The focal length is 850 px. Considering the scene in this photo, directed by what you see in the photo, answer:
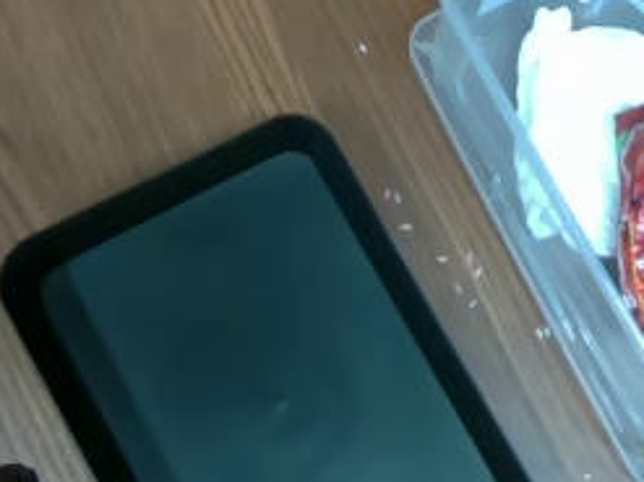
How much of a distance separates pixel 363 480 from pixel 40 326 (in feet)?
0.628

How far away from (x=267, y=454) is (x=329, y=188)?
152 mm

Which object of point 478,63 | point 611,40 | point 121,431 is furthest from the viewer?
point 611,40

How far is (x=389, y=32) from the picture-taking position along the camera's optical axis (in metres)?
0.524

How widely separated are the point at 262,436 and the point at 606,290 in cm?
20.2

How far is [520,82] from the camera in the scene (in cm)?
50.1

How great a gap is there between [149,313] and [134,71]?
141 millimetres

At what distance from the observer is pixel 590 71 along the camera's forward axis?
496mm

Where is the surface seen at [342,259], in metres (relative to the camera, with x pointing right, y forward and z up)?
(0.014, 0.493, -0.010)

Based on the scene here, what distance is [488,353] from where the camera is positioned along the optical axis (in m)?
0.492

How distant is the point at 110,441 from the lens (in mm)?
470

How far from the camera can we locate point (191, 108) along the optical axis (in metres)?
0.508

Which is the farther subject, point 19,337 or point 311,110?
point 311,110

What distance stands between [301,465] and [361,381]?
0.180 ft

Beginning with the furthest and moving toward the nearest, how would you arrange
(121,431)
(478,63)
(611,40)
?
(611,40) → (121,431) → (478,63)

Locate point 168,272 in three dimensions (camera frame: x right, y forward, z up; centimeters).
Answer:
(-8.2, 48.7, -1.7)

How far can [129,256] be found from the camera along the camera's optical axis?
0.488m

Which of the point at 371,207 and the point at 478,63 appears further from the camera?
the point at 371,207

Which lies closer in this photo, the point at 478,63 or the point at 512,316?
the point at 478,63

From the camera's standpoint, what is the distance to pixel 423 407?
0.481 m

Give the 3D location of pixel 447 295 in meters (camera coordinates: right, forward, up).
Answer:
(0.075, 0.496, -0.032)

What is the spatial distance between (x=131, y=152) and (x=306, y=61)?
0.375 feet

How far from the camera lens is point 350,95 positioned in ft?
1.691
